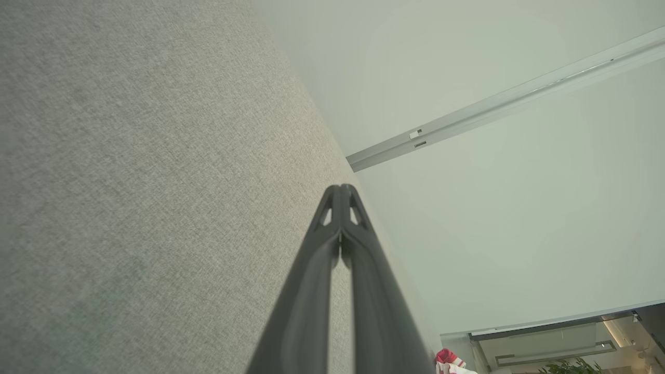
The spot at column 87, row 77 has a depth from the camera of 13.5 centimeters.
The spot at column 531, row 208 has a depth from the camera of 78.2 centimeters.
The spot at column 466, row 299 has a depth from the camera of 104.9 centimeters.
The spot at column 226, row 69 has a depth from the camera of 24.0 centimeters.
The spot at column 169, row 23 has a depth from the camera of 19.8 centimeters.
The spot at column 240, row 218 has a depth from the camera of 19.5 centimeters.
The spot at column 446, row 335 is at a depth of 119.2 centimeters.
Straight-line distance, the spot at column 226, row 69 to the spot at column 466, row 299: 121.5 centimeters.
